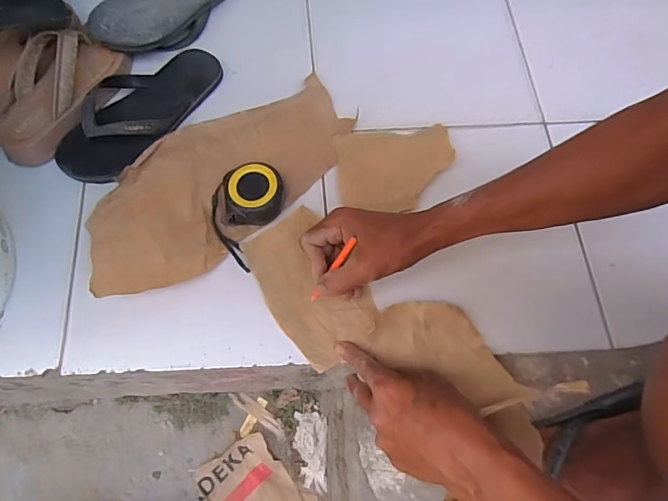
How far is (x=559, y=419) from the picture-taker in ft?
1.736

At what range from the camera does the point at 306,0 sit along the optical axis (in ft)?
2.372

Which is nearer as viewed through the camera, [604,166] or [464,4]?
[604,166]

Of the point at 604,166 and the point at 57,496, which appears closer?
the point at 604,166

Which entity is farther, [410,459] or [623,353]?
[623,353]

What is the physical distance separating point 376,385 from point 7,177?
0.517m

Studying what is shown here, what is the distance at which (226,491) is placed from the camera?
0.616 m

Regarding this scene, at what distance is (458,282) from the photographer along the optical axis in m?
0.563

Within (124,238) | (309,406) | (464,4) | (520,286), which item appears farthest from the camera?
(464,4)

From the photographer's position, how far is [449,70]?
0.812m

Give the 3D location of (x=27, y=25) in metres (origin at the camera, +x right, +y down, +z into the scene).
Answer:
(-0.358, -0.263, 0.513)

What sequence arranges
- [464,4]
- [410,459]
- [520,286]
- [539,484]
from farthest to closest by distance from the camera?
[464,4] > [520,286] > [410,459] > [539,484]

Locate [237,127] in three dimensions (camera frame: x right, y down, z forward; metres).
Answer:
(-0.125, -0.159, 0.591)

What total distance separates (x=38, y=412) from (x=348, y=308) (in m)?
0.470

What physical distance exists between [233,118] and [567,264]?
44.4cm

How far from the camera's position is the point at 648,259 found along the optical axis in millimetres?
585

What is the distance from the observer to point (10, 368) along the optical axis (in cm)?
46.9

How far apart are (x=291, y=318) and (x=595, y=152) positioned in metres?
0.328

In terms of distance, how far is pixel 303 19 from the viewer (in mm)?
712

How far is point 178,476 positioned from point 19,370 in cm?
26.7

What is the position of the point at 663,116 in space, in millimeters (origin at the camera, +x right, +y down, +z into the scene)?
(259, -106, 399)

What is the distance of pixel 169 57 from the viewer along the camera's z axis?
0.647 m

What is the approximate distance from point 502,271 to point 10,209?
60.7 centimetres
